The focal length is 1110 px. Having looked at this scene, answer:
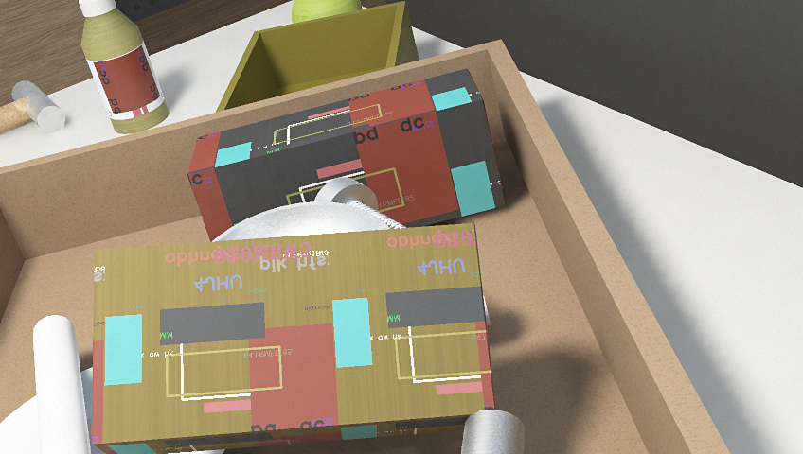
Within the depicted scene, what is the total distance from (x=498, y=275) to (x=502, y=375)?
98 millimetres

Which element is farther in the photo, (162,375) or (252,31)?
(252,31)

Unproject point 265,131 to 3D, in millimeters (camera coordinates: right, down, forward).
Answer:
(-91, -64, 747)

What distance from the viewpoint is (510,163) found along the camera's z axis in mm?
796

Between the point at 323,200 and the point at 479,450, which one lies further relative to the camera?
the point at 323,200

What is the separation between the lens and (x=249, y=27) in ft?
3.99

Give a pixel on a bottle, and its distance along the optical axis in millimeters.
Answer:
[121, 68], 994 millimeters

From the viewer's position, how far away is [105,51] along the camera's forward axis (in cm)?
98.4

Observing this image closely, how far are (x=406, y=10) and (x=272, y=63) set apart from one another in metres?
0.14

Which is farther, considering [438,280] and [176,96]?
[176,96]

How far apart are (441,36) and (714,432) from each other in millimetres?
879

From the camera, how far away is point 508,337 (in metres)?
0.62

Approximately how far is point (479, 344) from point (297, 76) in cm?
57.7

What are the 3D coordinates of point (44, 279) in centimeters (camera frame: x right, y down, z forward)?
(-25.9, 3.8, 80.6)

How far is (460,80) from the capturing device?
2.448ft

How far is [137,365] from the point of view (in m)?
0.49

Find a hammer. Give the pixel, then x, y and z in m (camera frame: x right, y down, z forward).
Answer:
[30, 110], at (-0.361, -0.114, 1.083)

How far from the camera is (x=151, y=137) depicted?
804 millimetres

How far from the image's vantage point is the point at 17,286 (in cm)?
80.7
